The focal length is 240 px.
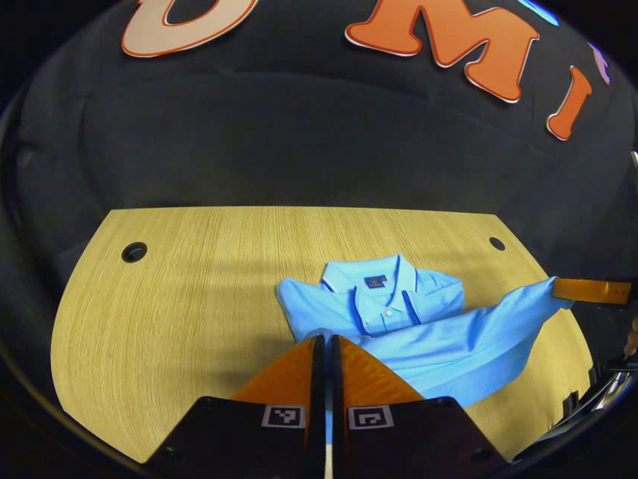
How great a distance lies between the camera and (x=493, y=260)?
1.535ft

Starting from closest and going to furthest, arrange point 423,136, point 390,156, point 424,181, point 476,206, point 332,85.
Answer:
point 332,85
point 423,136
point 390,156
point 424,181
point 476,206

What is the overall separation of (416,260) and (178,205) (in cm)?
53.3

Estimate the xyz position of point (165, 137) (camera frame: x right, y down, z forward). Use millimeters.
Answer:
(-287, -213, 339)

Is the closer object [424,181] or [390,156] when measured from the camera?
[390,156]

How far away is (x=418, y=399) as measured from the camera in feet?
0.233

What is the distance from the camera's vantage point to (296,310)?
31.2cm

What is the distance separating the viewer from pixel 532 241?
603 mm

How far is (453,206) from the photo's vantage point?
0.561 m

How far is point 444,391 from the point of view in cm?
20.5

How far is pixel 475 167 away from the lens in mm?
413

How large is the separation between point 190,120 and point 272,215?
0.282 metres

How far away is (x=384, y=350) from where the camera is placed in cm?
21.7

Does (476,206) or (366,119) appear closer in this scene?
(366,119)

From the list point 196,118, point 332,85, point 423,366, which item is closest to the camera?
point 423,366

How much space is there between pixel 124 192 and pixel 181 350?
439 mm

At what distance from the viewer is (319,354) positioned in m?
0.119

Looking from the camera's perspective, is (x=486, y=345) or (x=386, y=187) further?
(x=386, y=187)

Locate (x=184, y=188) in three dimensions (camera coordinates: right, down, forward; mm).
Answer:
(-283, -121, 437)

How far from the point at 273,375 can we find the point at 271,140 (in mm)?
384

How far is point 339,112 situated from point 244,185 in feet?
0.794

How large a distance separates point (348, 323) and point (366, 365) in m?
0.215

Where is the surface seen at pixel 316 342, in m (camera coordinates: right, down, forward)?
(-0.002, 0.071, 0.134)
